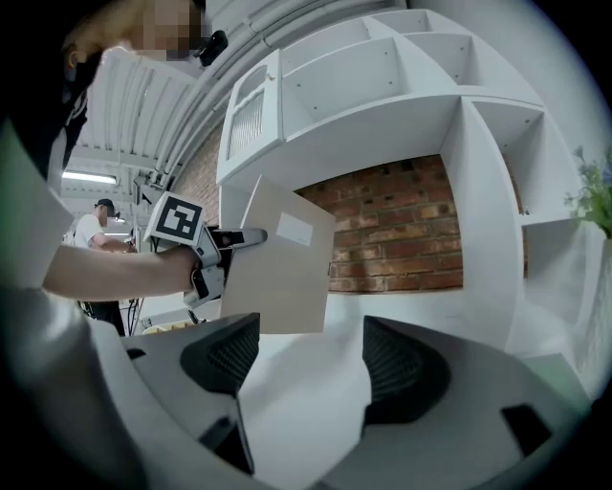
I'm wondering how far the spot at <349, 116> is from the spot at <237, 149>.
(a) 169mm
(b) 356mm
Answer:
(b)
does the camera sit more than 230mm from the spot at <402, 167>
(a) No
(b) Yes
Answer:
(b)
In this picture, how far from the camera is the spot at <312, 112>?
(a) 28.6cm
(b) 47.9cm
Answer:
(b)
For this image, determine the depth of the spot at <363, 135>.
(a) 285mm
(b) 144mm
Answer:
(a)
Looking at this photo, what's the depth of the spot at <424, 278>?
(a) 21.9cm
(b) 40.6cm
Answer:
(b)
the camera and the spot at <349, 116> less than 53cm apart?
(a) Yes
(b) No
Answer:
(a)
